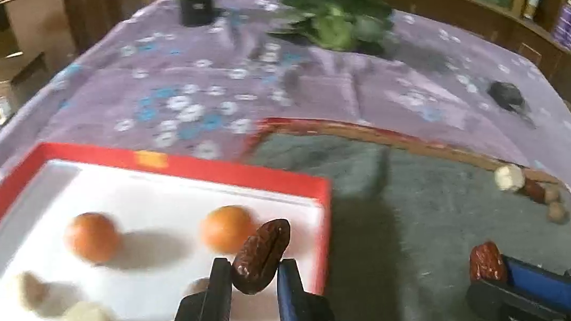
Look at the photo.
### A laser rangefinder at the camera fires one pulse that strikes both the green plant at [337, 11] and the dark red date at [257, 261]. Does the reflection off the green plant at [337, 11] come back earlier?
no

### If a report wrongly lists one of the dark red date at [257, 261] or the green plant at [337, 11] as the smaller, which one does it list?
the green plant

### For an observer way out past the green plant at [337, 11] and the dark red date at [257, 261], facing the camera, which would be the foreground object, the green plant at [337, 11] or the dark red date at [257, 261]?
the green plant

### Rotating the picture 90 degrees counterclockwise, which would sit farther right, the green plant at [337, 11] or the dark red date at [257, 261]?
the dark red date

### Should the robot plan a narrower path for the dark red date at [257, 261] than for the green plant at [337, 11]?
yes

